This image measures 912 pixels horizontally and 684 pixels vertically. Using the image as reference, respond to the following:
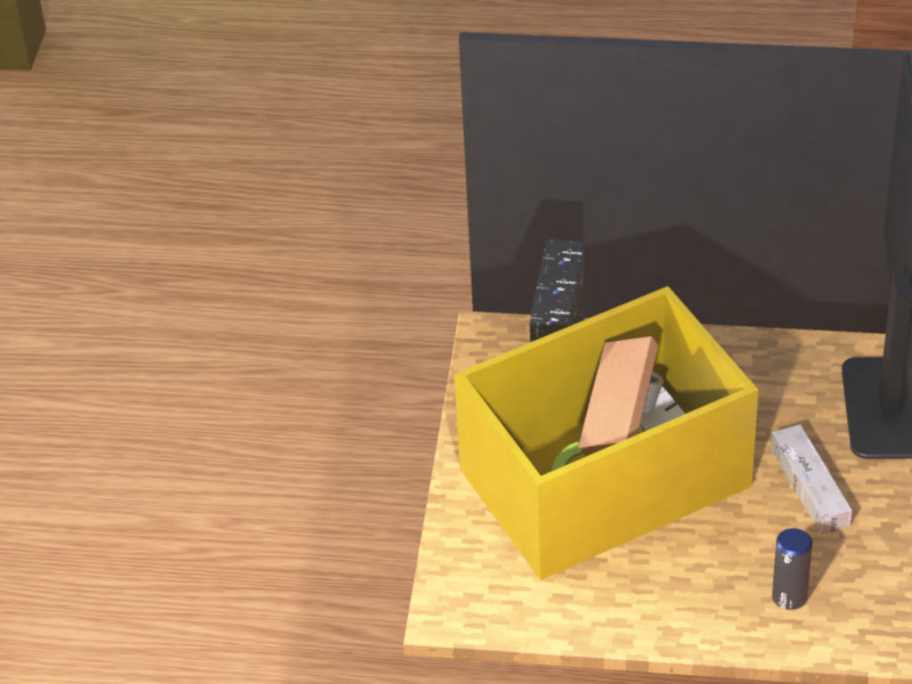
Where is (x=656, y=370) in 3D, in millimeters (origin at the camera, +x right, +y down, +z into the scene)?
(324, 45, 3928)

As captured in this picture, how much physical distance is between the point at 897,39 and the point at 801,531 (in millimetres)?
1590

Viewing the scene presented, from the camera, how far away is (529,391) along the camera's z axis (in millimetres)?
3805

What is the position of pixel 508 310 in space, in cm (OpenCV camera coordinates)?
(9.6, -5.7, 440.9)

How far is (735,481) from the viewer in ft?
12.42

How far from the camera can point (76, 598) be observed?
4.90 meters

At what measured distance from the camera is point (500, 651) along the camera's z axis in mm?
3612

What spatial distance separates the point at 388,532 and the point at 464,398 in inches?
52.00

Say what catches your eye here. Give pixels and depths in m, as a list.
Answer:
- box (618,394): 3.707 m

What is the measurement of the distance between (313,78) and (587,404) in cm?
233.5

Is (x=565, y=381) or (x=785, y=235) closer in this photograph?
(x=565, y=381)

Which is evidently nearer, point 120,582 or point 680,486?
point 680,486

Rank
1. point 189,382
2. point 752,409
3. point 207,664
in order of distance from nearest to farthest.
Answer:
point 752,409 → point 207,664 → point 189,382

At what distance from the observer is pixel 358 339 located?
5.38m

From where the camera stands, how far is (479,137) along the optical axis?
4125mm

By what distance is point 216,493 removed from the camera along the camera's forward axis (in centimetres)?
508.0

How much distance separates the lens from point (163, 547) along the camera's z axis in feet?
16.35

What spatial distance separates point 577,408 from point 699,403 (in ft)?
0.64
